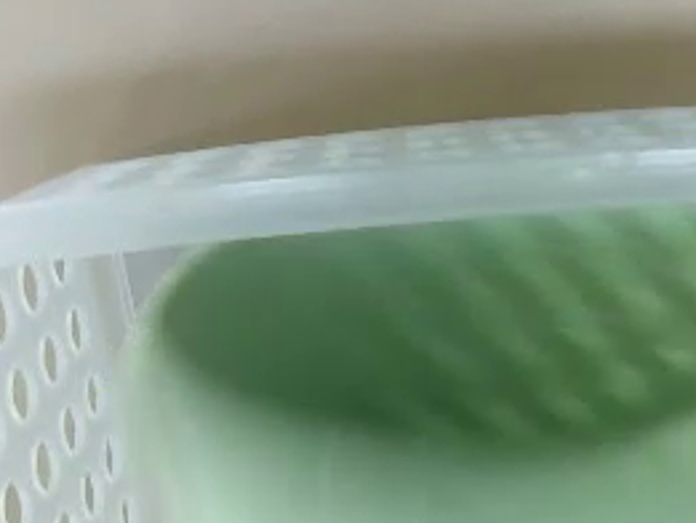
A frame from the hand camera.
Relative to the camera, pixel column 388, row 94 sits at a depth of 159 mm.
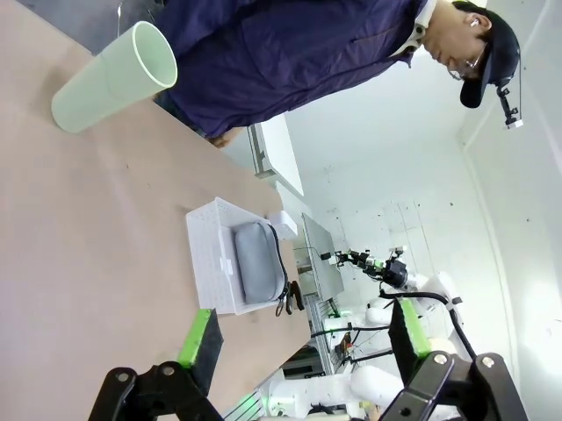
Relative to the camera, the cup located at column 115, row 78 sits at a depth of 284 mm.
